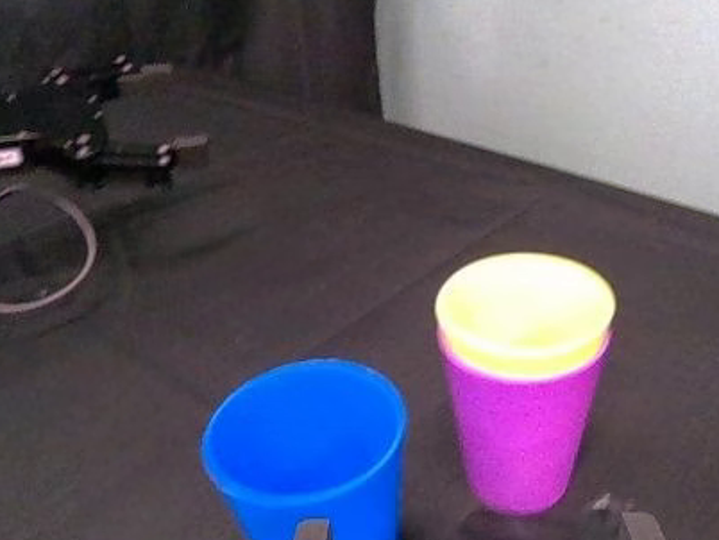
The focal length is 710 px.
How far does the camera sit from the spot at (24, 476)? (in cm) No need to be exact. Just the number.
33
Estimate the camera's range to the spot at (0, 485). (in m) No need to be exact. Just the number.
0.33
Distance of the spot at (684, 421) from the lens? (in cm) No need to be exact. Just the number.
31
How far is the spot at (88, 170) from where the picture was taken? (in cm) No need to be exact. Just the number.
42
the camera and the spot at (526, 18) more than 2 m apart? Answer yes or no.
No.
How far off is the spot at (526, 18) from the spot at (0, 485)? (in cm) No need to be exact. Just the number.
74
